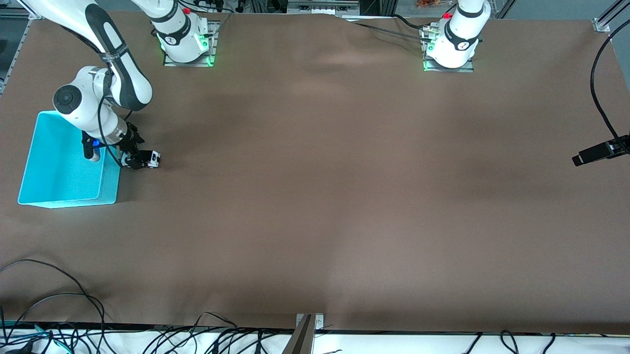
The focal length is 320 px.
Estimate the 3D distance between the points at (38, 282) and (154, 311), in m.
0.384
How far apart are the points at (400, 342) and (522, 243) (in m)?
0.505
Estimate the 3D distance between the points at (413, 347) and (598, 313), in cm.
57.4
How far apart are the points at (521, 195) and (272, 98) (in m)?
0.938
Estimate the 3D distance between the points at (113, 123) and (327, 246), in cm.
71.1
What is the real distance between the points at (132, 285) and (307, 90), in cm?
87.8
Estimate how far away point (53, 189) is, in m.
1.089
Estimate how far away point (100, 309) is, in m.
0.960
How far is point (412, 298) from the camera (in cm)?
98.3
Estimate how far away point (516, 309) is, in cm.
97.0
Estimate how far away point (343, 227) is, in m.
1.051
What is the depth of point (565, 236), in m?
1.043
